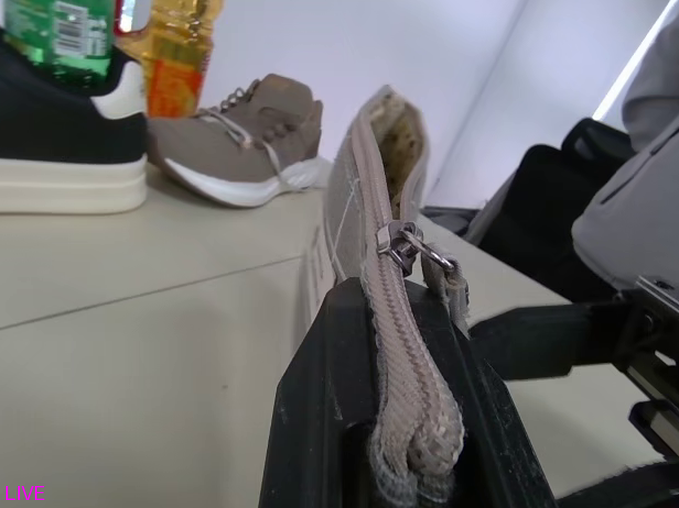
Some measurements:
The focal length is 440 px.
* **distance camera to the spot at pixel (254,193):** 42.0 centimetres
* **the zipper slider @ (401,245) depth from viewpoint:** 7.9 centimetres
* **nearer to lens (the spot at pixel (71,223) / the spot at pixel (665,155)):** The spot at pixel (71,223)
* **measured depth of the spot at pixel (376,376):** 6.2 centimetres
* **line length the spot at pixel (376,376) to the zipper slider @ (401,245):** 2.6 centimetres
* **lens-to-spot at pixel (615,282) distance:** 62.3 centimetres
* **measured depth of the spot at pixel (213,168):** 38.1 centimetres
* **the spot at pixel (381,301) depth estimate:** 7.0 centimetres
